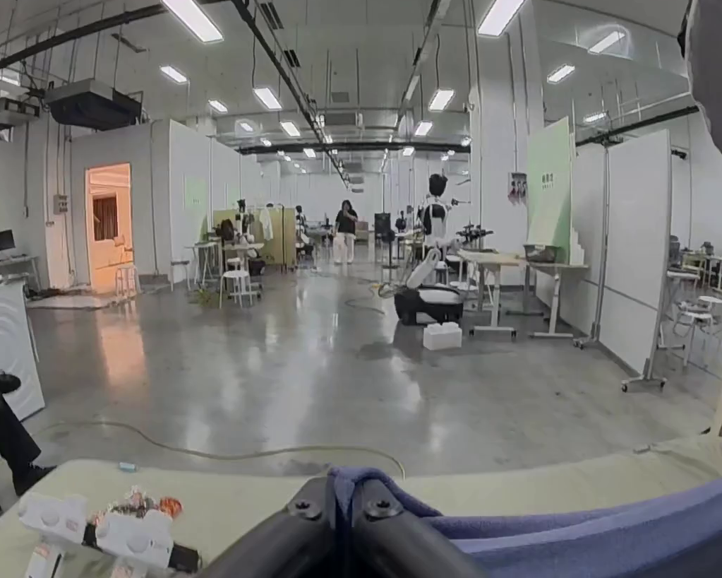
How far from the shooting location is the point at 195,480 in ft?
2.79

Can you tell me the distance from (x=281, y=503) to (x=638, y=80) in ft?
29.02

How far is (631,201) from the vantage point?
2.60 metres

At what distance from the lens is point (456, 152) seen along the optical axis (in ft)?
22.69

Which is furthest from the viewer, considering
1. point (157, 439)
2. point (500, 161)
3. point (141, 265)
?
point (141, 265)

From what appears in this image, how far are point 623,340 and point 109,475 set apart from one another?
3.31 meters

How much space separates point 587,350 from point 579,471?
2.76 meters

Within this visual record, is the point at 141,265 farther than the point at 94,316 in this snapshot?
Yes

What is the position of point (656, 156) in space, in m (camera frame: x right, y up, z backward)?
(2.028, 0.926, -2.176)

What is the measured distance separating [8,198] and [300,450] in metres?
7.11

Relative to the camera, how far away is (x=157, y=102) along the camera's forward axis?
20.690ft

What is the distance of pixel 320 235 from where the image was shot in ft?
23.74

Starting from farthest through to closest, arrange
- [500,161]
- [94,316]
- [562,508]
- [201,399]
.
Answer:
[500,161]
[94,316]
[201,399]
[562,508]

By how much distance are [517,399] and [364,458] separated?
1134 millimetres

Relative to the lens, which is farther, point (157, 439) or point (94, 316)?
point (94, 316)

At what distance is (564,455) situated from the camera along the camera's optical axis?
66.66 inches

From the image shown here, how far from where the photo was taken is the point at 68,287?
5.98m

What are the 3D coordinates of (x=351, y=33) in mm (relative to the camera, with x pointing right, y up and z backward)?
(-135, 4532, -6199)

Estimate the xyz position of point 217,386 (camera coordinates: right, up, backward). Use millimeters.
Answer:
(-986, -671, -2587)

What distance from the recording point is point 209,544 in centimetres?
64.5

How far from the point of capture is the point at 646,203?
2379mm

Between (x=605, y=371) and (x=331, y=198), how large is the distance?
5666mm

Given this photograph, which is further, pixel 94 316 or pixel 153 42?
pixel 153 42
